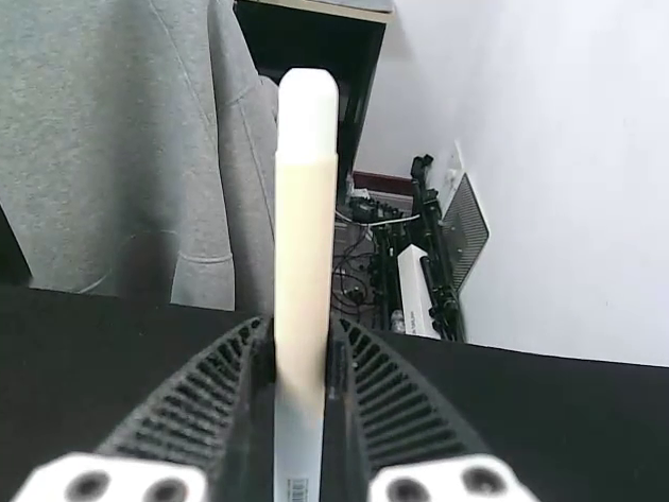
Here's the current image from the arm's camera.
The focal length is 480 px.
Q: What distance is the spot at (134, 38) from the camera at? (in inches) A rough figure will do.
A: ~19 inches
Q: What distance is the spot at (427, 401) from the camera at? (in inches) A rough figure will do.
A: ~4 inches
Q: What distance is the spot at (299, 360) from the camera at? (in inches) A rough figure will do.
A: ~5 inches
